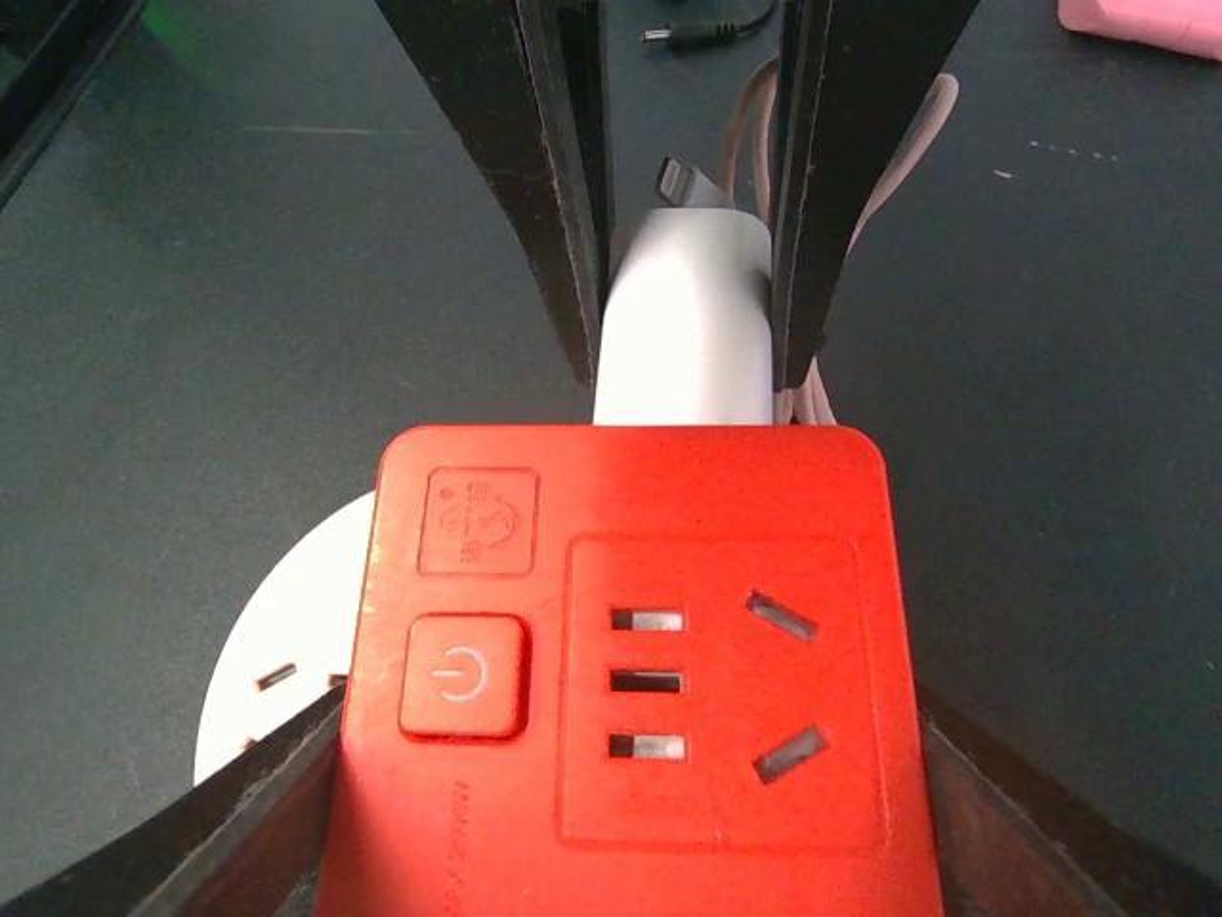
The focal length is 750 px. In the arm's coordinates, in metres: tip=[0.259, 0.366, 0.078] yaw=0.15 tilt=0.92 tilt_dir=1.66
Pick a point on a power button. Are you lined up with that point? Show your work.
Power button: at (464, 658)
Going straight down, the gripper lands at: (625, 721)
Error right in the image: about -0.018 m
Error up in the image: about 0.004 m
Image right, in the arm's axes = (cos(yaw), sin(yaw)) = (cos(0.15), sin(0.15)) = (0.989, 0.149)
Image up, in the arm's axes = (-sin(yaw), cos(yaw)) = (-0.149, 0.989)
Move = error right * image right + error up * image up = -0.018 * (0.989, 0.149) + 0.004 * (-0.149, 0.989) = (-0.018, 0.001) m
Target = tip + move = (0.259, 0.366) + (-0.018, 0.001) = (0.241, 0.367) m
Distance to move = sqrt((-0.018)^2 + 0.001^2) = 0.018 m
Lined up (within 0.02 m)? 0.018 < 0.02, so yes
